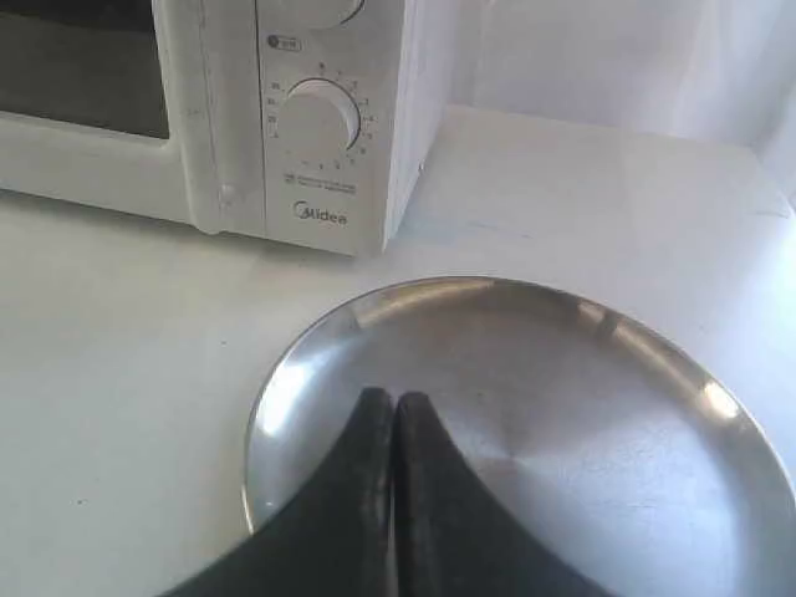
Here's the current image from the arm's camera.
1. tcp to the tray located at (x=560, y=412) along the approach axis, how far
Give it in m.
Around 0.185 meters.
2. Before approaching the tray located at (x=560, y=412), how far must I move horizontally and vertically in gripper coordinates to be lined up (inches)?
Right 3.6 inches / down 4.6 inches.
